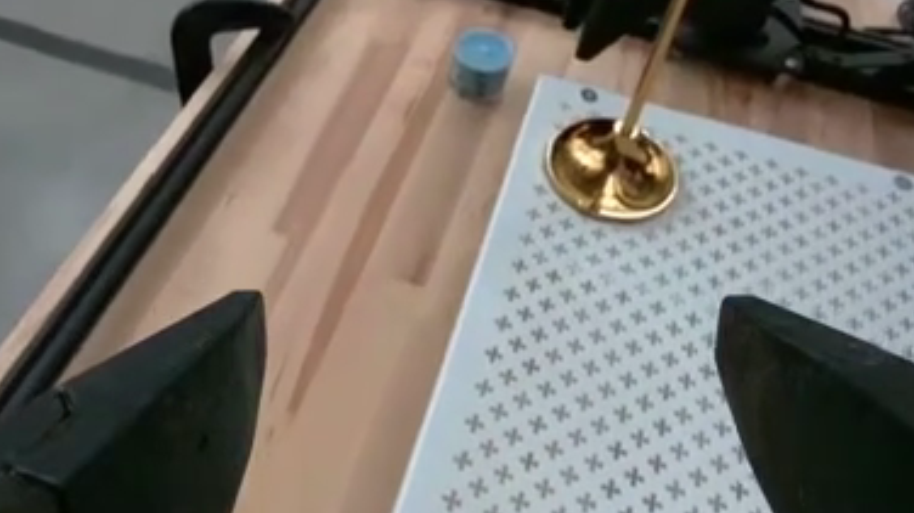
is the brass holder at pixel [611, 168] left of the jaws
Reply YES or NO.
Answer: NO
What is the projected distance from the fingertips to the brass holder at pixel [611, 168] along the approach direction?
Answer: 10.9 in
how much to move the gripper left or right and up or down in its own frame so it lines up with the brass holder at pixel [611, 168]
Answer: right 3.1 in, then down 2.3 in
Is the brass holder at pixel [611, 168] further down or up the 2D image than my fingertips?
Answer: up
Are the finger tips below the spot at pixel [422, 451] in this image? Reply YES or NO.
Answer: NO
